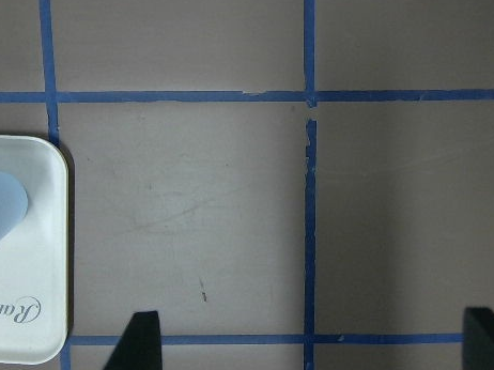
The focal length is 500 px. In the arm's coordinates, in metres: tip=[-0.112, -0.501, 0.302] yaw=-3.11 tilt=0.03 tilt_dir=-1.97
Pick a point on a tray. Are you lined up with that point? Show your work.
Tray: pixel (44, 312)
Where the gripper would land: (281, 175)
Gap right in the image: about -0.234 m
Gap up in the image: about -0.129 m
Image right, in the arm's axes = (cos(yaw), sin(yaw)) = (cos(-3.11), sin(-3.11)) = (-1.000, -0.032)
Image up, in the arm's axes = (-sin(yaw), cos(yaw)) = (0.032, -1.000)
Move = gap right * image right + gap up * image up = -0.234 * (-1.000, -0.032) + (-0.129) * (0.032, -1.000) = (0.230, 0.136) m
Target = tip + move = (-0.112, -0.501) + (0.230, 0.136) = (0.118, -0.365) m
Distance to move = sqrt(0.230^2 + 0.136^2) = 0.267 m
Lined up (within 0.02 m)? 0.267 >= 0.02, so no
